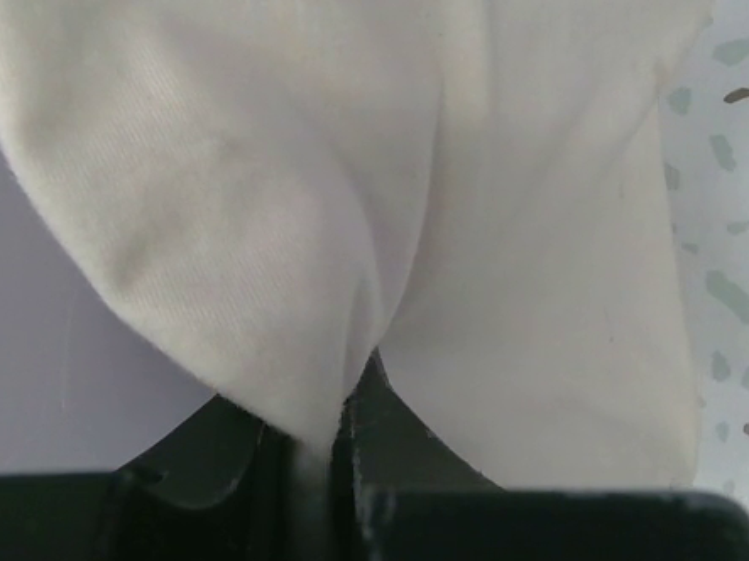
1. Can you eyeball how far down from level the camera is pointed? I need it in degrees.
60
